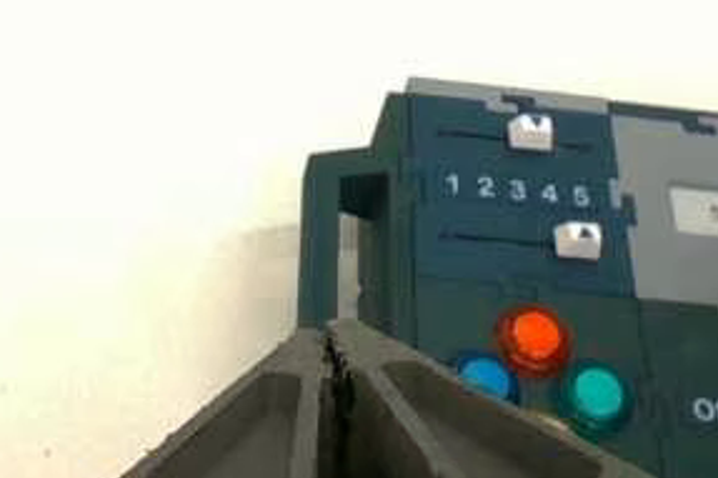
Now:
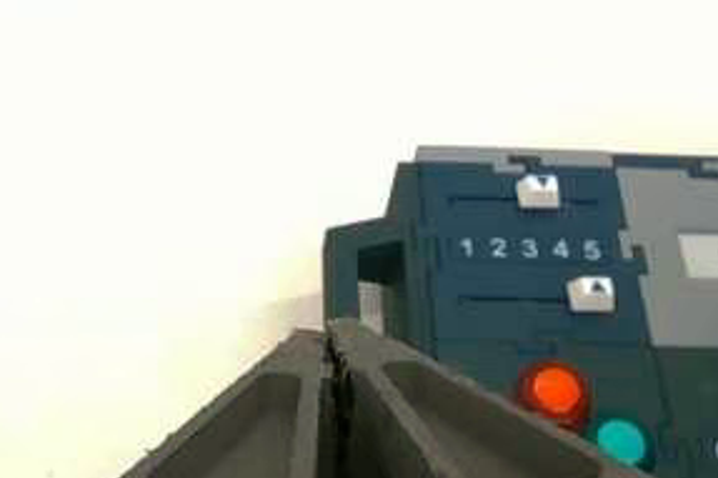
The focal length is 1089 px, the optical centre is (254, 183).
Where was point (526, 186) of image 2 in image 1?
[518, 126]
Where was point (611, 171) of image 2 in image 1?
[606, 118]
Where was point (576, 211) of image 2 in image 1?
[568, 155]
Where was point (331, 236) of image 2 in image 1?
[313, 162]
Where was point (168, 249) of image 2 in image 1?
[141, 168]
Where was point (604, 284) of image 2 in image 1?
[591, 230]
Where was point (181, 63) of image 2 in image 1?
out of view
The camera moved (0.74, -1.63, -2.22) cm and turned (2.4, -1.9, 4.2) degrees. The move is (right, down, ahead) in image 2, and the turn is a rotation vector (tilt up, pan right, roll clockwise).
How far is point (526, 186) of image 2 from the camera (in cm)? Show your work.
In image 1: (518, 126)
Lens distortion: small
Without the rotation = (518, 126) rotated by (-2.4, 1.9, -4.2) degrees = (553, 151)
Parallax in y = 151 - 186 = -35 px
Pixels from centre = 151 - 183 = -32 px
Depth = (focal length × move down - pixels from centre × move ahead) / parallax = (1089 × (-1.63) - (-32) × (-2.22)) / (-35) = (-1775.07 - 71.04) / (-35) = -1846.11 / (-35) = 52.7 cm
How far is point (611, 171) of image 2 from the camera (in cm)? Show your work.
In image 1: (606, 118)
Lens distortion: small
Without the rotation = (606, 118) rotated by (-2.4, 1.9, -4.2) degrees = (641, 136)
Parallax in y = 136 - 171 = -35 px
Pixels from centre = 136 - 183 = -47 px
Depth = (focal length × move down - pixels from centre × move ahead) / parallax = (1089 × (-1.63) - (-47) × (-2.22)) / (-35) = (-1775.07 - 104.34) / (-35) = -1879.41 / (-35) = 53.7 cm
